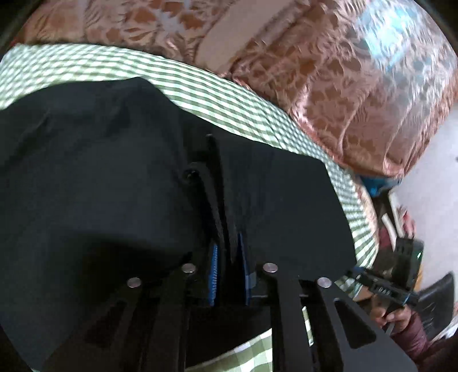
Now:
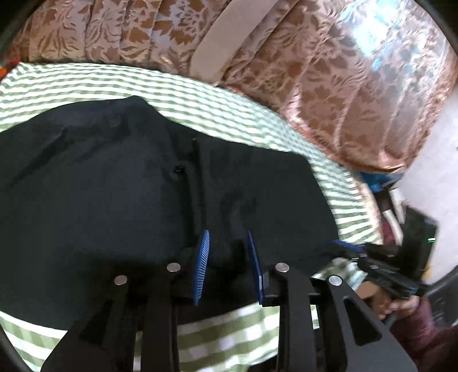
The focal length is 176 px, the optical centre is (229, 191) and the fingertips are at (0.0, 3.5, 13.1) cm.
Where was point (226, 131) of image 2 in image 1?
[237, 125]
